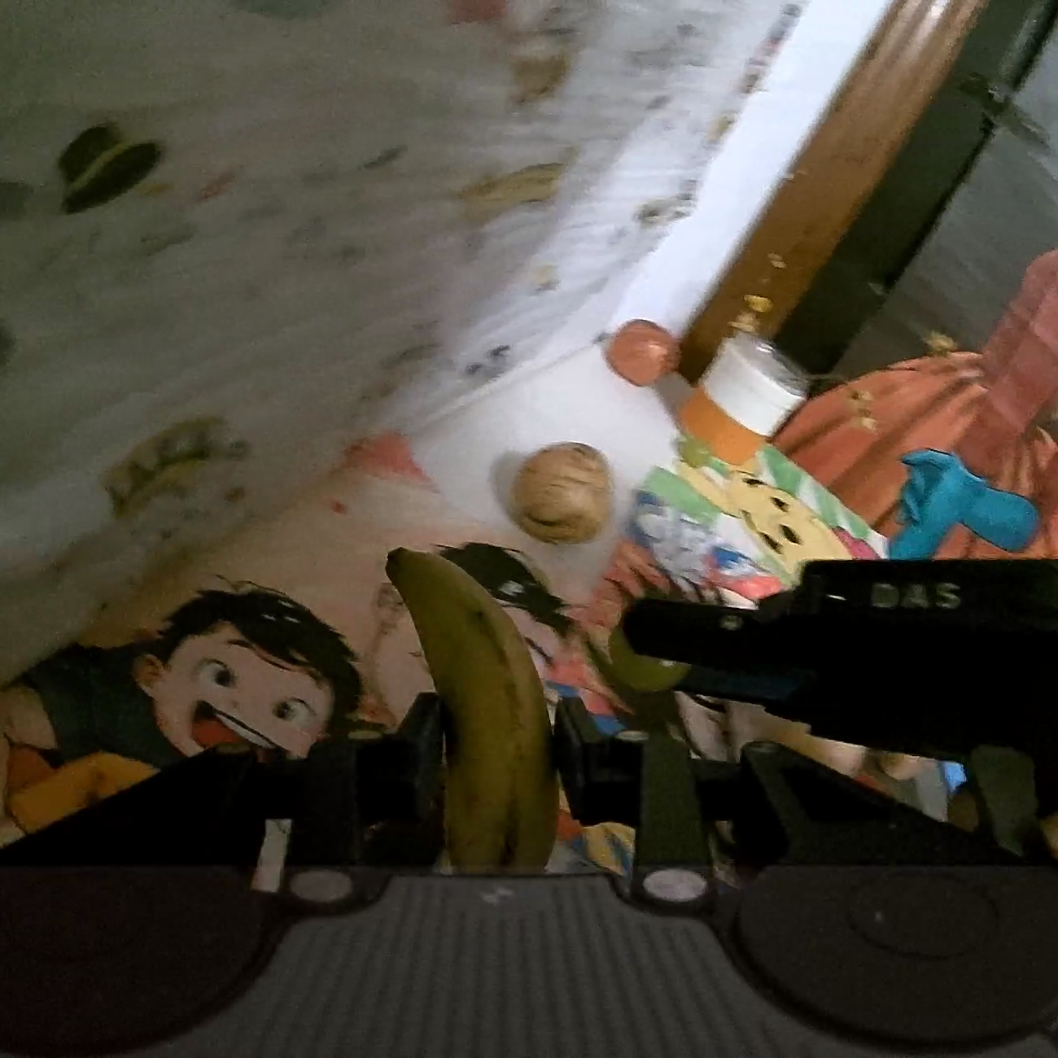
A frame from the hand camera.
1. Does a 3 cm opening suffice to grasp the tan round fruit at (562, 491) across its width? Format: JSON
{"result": false}
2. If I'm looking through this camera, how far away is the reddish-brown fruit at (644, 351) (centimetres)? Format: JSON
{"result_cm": 51.6}
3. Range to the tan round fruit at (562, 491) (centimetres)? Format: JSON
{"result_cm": 29.4}
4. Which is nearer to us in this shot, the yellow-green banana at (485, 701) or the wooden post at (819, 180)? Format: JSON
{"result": "yellow-green banana"}
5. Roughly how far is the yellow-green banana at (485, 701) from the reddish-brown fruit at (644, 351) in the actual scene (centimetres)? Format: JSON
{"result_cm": 47.0}
